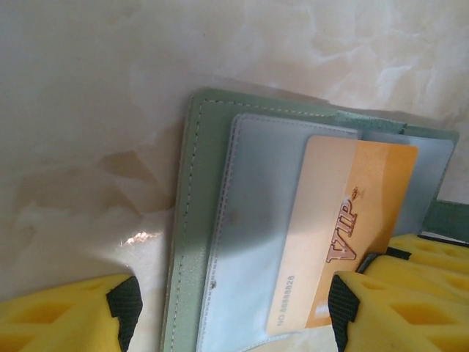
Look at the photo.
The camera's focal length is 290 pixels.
If the photo were rotated 90 degrees counterclockwise, would the orange-yellow credit card @ column 354, row 181 appear below or above the wallet @ column 217, row 306? Answer in JSON. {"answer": "above"}
Which direction should the orange-yellow credit card @ column 354, row 181 be nudged, right or left, to bring it sideways toward the wallet @ column 217, row 306 in the picture? Answer in JSON. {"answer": "left"}
